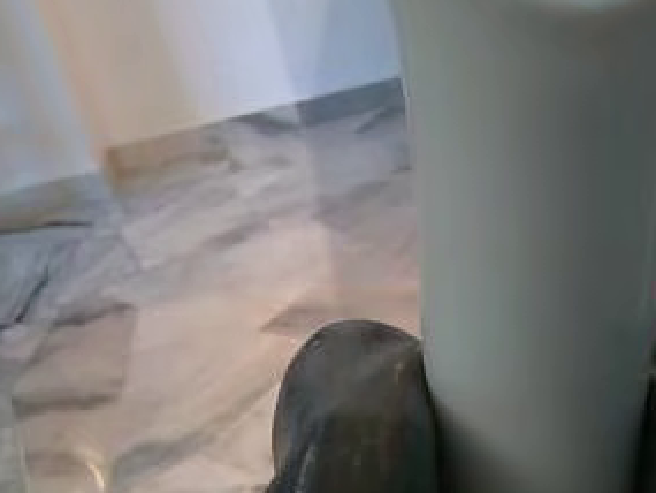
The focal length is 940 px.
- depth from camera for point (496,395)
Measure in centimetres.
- Looks like 7.6 centimetres.
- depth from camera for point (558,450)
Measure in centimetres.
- Looks like 7.6 centimetres.
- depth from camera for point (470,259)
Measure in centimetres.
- Looks like 7.4 centimetres.
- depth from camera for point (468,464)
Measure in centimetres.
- Looks like 8.0 centimetres.
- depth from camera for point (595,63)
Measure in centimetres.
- Looks like 6.3 centimetres.
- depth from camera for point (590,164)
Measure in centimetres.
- Looks like 6.7 centimetres.
